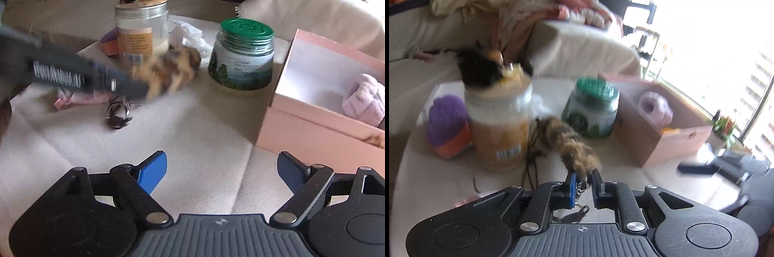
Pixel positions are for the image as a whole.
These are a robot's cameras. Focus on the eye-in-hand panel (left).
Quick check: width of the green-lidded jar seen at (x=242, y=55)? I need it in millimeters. 75 millimeters
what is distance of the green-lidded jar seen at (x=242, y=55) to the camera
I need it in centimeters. 24.2 centimeters
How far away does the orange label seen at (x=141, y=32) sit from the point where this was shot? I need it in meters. 0.250 meters
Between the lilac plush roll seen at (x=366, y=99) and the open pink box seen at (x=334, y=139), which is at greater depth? the lilac plush roll
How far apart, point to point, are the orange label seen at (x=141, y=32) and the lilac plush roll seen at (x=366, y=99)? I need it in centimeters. 29.3 centimeters
